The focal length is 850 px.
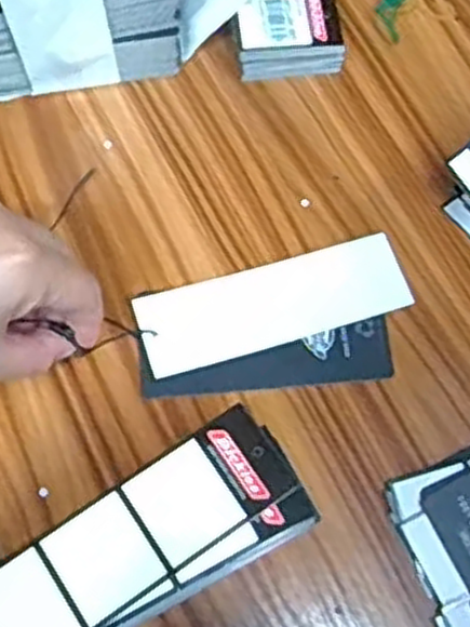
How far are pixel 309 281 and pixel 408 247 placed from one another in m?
0.05

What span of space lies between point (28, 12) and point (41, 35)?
0.01 m

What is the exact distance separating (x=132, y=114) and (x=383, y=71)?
0.421 ft

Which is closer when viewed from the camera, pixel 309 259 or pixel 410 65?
pixel 309 259

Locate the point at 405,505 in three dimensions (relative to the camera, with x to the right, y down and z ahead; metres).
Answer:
(0.070, 0.078, 0.345)

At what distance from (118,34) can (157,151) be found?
0.06m

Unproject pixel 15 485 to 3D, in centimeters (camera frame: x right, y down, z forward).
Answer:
(-8.9, 7.0, 34.7)

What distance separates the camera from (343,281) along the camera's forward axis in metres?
0.38

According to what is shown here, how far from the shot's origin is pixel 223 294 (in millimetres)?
376

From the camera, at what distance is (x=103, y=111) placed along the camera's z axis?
0.42 m

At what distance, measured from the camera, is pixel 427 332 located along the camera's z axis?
376mm

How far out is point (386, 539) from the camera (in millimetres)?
343

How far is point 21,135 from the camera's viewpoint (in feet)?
1.36

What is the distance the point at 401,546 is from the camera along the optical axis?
342 mm

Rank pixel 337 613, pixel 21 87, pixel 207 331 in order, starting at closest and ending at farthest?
pixel 337 613 < pixel 207 331 < pixel 21 87

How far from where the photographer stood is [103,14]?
1.239 ft

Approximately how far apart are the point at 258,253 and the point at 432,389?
0.10 metres

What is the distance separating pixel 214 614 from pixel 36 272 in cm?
15.0

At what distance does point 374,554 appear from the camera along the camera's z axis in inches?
13.41

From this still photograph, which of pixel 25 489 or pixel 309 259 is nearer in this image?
pixel 25 489

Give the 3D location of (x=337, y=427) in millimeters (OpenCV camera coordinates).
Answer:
(44, 48, 359)

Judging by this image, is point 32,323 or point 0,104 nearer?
point 32,323

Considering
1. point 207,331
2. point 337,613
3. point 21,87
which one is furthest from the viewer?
point 21,87
